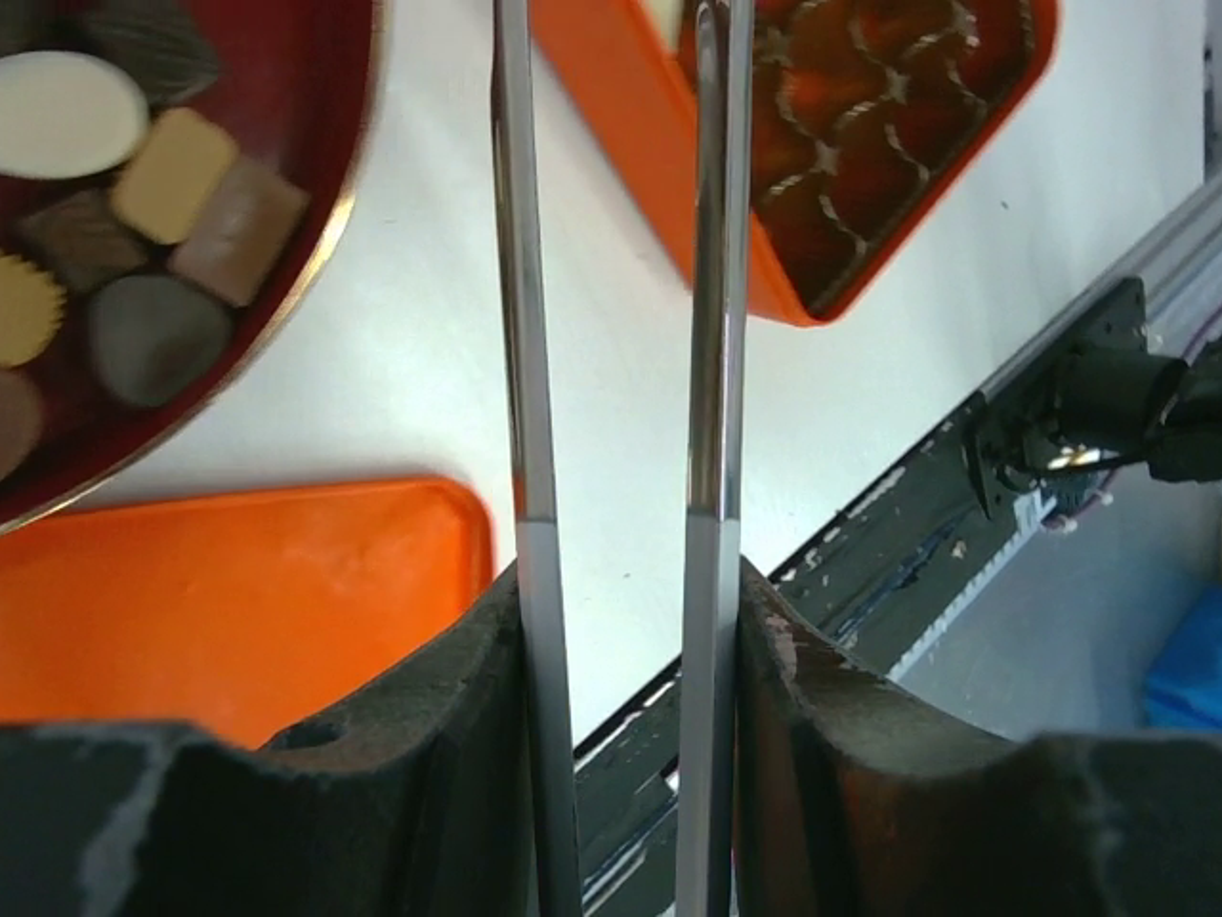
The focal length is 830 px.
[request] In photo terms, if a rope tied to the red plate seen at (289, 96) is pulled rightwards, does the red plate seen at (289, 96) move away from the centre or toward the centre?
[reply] Toward the centre
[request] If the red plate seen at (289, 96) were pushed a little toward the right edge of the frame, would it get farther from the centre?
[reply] No
